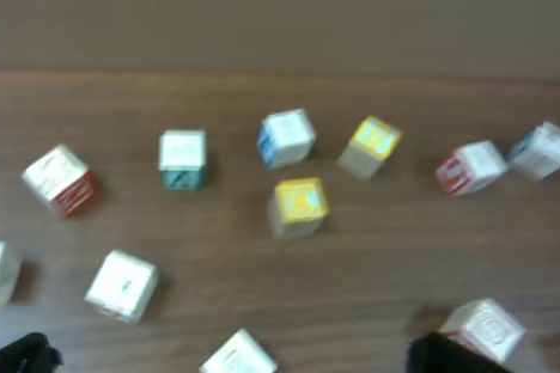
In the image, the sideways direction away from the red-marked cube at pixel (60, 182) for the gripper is right.
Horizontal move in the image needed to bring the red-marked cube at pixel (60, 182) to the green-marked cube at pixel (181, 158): right.
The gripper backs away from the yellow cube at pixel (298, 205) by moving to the left.
